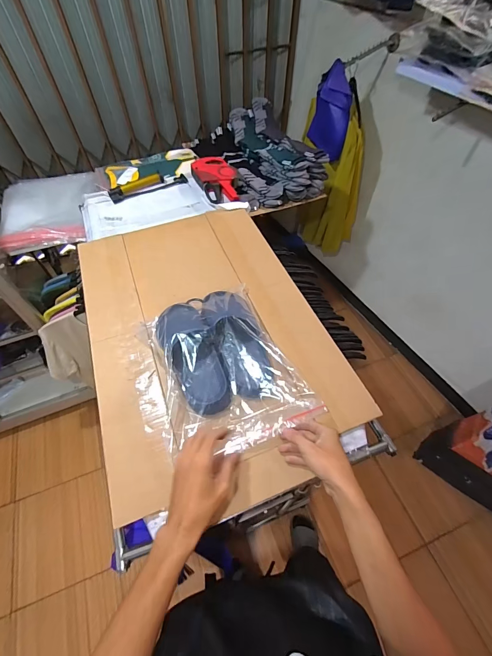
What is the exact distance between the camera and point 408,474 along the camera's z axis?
1.413 meters

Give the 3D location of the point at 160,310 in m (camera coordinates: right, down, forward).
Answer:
(-0.207, -0.043, 0.754)

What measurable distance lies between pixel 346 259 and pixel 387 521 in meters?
1.363

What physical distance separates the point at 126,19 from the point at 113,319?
5.623 feet

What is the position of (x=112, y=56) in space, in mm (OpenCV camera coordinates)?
(-690, -1398, 1610)

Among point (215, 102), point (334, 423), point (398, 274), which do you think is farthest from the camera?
point (215, 102)

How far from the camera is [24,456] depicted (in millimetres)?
1479

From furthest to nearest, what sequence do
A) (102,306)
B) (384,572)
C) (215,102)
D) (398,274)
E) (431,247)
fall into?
(215,102), (398,274), (431,247), (102,306), (384,572)

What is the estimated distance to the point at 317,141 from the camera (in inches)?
59.93

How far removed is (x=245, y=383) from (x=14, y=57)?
200.6 centimetres

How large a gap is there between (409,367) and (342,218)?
0.885 m

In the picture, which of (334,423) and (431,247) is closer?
(334,423)

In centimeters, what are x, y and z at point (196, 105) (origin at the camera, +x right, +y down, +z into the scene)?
(-30.1, -135.2, 189.7)

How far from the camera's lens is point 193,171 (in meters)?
1.042

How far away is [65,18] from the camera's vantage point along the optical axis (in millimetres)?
1471

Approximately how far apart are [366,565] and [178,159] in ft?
4.444

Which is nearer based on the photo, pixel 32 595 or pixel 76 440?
pixel 32 595

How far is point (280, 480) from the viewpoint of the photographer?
1.753ft

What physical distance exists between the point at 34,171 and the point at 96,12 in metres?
0.860

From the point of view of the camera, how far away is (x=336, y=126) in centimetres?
138.0

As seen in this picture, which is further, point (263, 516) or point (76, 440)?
point (76, 440)

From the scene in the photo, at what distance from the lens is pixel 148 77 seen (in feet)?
5.628

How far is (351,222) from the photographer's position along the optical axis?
1.777 m
